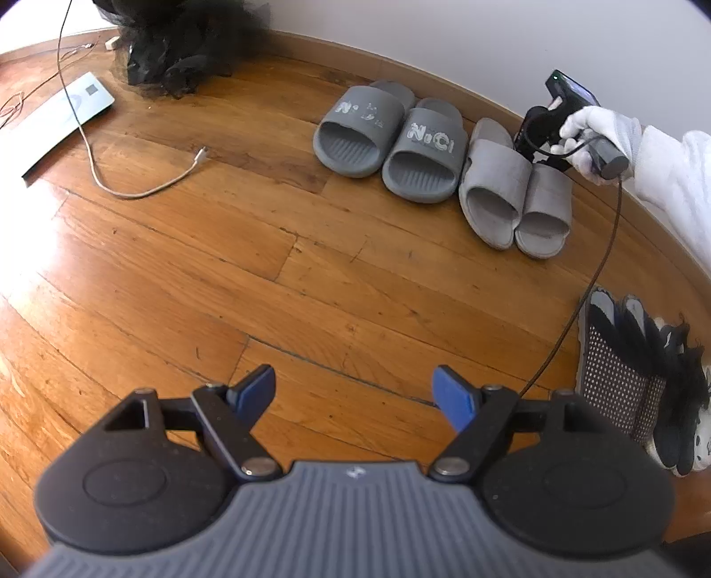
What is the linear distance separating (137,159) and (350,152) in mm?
309

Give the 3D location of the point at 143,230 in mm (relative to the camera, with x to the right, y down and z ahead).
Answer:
(-254, -62, 318)

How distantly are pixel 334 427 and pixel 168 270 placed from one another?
0.240 meters

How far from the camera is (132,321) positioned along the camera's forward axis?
276 mm

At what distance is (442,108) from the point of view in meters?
0.475

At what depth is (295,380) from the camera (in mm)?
290

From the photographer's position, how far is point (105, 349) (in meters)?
0.256

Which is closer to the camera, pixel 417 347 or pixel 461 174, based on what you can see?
pixel 417 347

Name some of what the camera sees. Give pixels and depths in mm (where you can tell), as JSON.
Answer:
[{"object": "black shoes", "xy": [630, 378]}, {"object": "wood floor", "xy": [221, 266], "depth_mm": 323}]

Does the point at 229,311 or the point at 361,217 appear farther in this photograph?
the point at 361,217

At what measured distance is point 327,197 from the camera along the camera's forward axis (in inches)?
15.10

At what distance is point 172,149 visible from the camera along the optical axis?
0.372 m

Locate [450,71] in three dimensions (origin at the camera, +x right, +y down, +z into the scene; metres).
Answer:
(0.169, -0.375, 0.463)

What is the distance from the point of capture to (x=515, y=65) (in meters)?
0.401

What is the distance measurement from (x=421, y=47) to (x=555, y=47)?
234 millimetres

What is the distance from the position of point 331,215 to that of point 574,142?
0.307 m

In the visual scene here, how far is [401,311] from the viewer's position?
1.121 ft
